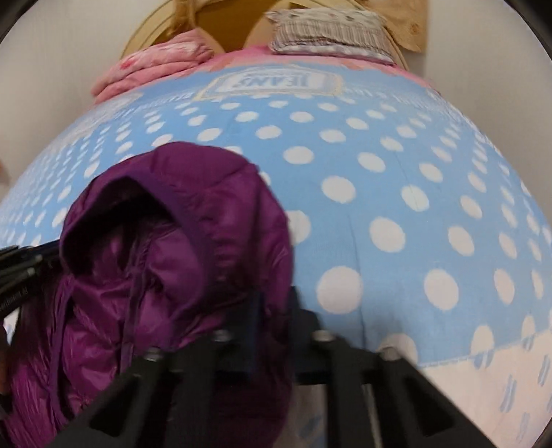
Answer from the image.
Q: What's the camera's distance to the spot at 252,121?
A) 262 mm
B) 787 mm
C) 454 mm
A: A)
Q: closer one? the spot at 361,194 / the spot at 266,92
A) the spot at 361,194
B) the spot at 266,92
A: A)
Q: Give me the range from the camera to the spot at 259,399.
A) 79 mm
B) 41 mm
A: A)
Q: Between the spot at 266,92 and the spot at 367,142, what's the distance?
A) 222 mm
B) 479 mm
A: A)
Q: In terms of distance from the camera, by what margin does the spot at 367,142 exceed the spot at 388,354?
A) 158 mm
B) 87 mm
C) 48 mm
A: A)
